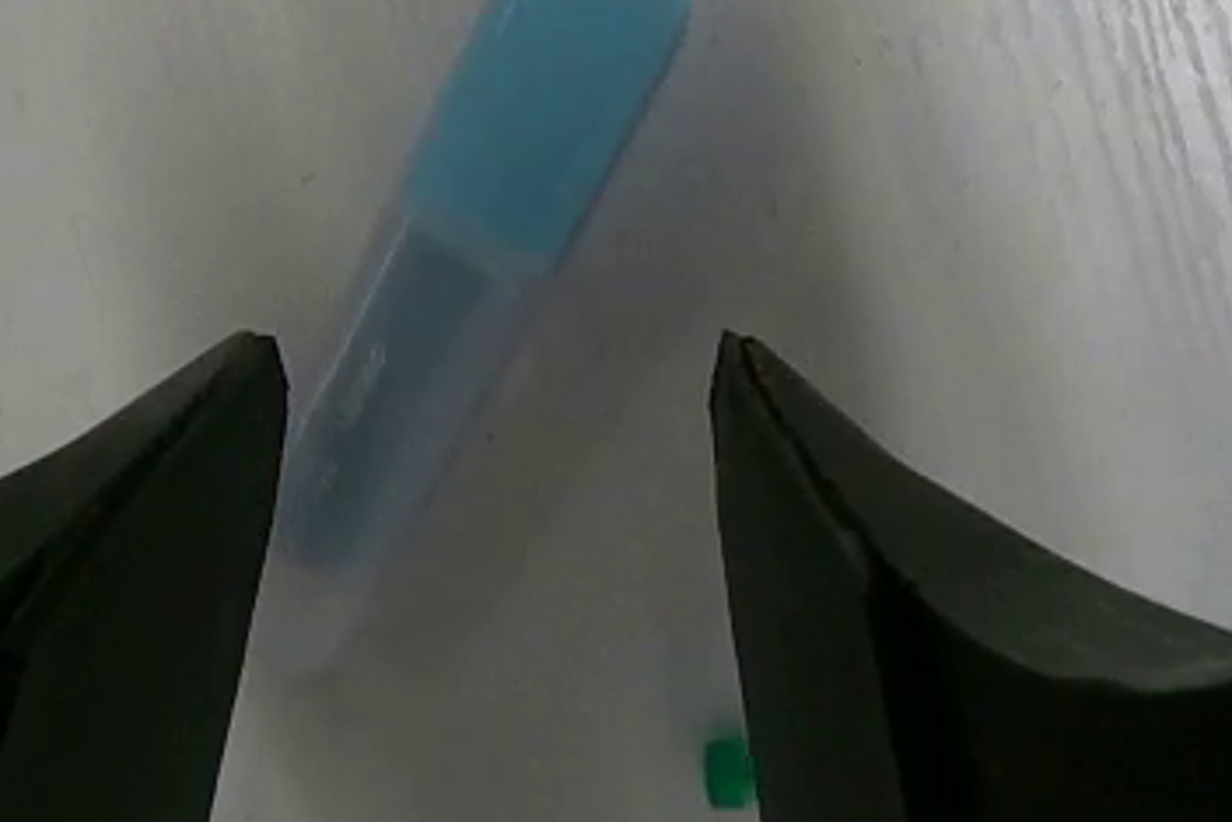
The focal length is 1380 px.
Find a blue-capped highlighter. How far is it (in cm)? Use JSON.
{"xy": [579, 29], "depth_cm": 17.1}
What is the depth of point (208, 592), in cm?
12.2
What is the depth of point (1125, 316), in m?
0.176
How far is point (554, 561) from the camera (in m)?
0.202
